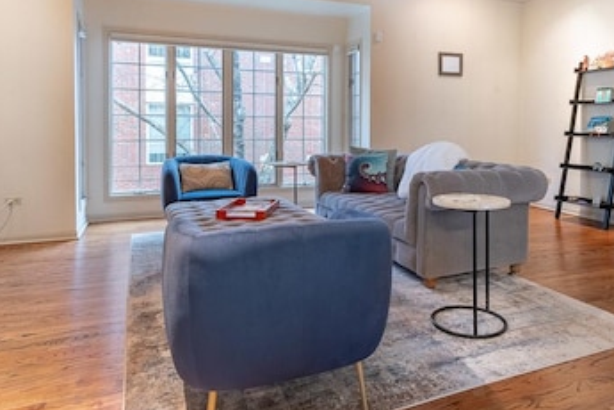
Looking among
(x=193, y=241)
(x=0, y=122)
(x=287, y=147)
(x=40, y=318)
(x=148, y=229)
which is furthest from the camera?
(x=287, y=147)

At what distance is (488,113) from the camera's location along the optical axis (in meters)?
5.95

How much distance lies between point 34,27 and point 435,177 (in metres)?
3.70

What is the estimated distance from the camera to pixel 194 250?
59.2 inches

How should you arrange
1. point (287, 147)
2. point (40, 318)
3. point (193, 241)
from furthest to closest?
point (287, 147), point (40, 318), point (193, 241)

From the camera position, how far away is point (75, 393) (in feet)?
7.02

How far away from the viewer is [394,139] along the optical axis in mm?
5562

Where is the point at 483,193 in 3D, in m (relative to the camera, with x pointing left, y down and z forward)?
(-1.13, -0.08, 2.90)

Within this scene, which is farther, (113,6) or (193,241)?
(113,6)

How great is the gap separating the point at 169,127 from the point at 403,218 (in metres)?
3.37

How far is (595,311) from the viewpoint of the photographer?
105 inches

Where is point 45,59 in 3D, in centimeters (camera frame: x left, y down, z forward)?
(228, -131, 429)

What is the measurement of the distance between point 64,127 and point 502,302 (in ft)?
12.9

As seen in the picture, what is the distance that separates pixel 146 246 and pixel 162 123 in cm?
183

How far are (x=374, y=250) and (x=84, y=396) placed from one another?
51.9 inches

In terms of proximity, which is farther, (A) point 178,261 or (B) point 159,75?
(B) point 159,75

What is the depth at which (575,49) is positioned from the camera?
16.8 ft

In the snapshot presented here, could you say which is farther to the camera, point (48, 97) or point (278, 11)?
point (278, 11)

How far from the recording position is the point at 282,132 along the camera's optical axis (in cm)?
602

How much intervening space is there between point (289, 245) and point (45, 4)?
12.9 feet

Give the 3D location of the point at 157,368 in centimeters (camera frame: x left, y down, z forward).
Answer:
(64, 70, 230)

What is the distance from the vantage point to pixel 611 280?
318 centimetres

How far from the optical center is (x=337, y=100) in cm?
607
